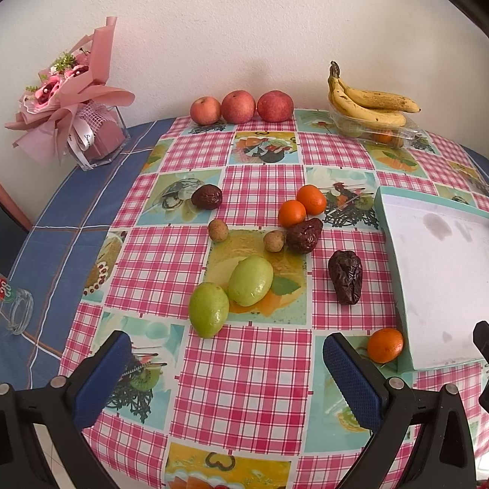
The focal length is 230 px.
Input: narrower than 6.1 centimeters, the green fruit at column 251, row 279?
Output: Yes.
Input: How much distance separates the camera from the green fruit at column 251, row 279 in cm?
Output: Approximately 21.3 centimeters.
Input: The bouquet is how far from the camera in cm?
Output: Approximately 26.5 centimeters.
Input: What's the as-the-crow-flies distance from the green fruit at column 251, row 279 to the bouquet at column 65, row 111 in cm?
Output: Approximately 41.9 centimeters.
